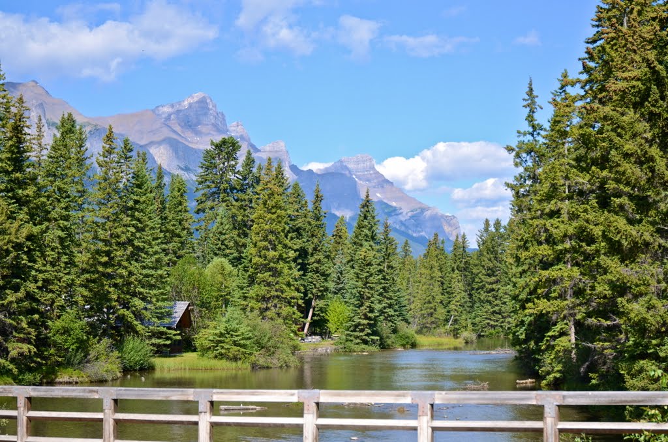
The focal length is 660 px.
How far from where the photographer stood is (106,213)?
49969mm

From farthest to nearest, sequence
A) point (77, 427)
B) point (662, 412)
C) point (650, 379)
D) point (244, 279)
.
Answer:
point (244, 279) > point (77, 427) > point (650, 379) > point (662, 412)

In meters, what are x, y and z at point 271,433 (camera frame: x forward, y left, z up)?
(25.59, 2.43, -8.29)

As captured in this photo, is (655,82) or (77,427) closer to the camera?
(655,82)

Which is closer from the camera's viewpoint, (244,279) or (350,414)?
(350,414)

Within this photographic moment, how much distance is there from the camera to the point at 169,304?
2247 inches

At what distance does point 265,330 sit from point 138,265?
11761 millimetres

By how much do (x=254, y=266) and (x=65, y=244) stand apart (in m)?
23.0

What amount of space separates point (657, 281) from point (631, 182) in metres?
3.48

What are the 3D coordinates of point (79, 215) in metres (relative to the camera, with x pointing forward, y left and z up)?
(48.72, 18.89, 0.41)

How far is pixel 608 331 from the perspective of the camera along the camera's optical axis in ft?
93.7

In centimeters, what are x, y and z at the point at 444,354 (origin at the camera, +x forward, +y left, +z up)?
(7150, -1207, -1463)

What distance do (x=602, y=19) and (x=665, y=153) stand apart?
17.0 m

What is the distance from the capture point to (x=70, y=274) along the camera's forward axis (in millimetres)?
44688

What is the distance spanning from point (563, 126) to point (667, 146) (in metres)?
14.9

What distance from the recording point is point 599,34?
35406 millimetres

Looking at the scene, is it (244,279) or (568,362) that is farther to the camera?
(244,279)

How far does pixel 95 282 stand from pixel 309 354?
26.9 metres

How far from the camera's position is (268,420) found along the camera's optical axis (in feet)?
36.1

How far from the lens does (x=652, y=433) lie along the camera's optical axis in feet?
35.8

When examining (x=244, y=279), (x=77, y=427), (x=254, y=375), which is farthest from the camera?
(x=244, y=279)

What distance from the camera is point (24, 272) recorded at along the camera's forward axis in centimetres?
3828

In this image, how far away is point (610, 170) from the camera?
81.7 feet
